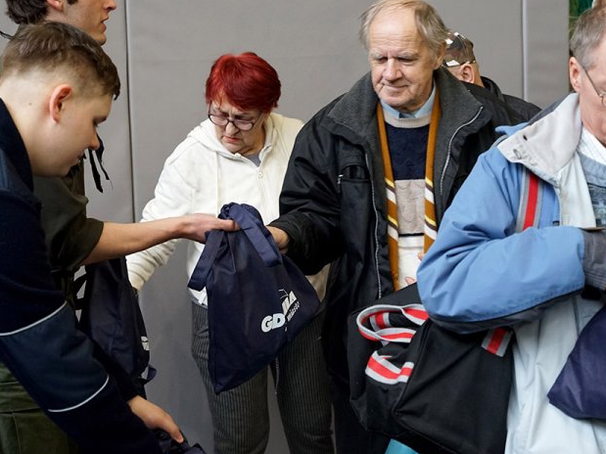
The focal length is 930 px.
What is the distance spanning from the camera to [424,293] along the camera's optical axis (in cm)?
164

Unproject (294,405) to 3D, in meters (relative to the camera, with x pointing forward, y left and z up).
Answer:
(3.21, 0.03, -0.62)

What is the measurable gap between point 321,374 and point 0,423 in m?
1.35

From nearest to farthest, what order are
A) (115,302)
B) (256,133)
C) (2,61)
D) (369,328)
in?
(2,61) < (369,328) < (115,302) < (256,133)

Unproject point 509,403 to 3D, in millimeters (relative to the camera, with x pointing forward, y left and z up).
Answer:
(1641, -359, -308)

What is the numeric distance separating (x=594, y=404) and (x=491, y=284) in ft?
0.82

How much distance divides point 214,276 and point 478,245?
856mm

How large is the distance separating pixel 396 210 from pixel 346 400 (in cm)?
62

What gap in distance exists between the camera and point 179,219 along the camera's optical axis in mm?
2398

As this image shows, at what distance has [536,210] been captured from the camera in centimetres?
164

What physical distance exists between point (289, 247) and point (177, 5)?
148cm

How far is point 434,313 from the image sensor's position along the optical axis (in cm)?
162

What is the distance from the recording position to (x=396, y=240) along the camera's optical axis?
97.7 inches

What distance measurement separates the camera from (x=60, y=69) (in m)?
1.52

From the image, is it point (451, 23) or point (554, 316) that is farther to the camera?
point (451, 23)

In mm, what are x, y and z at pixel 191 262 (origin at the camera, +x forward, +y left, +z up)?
(3294, 397, -127)

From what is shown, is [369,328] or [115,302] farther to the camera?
[115,302]

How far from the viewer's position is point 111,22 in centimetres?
346

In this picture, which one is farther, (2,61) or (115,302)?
(115,302)

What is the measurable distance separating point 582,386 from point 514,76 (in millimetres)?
2808

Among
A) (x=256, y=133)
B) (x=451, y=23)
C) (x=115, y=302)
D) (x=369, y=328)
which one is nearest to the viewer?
(x=369, y=328)

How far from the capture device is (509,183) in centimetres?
164

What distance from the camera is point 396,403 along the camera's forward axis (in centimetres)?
168
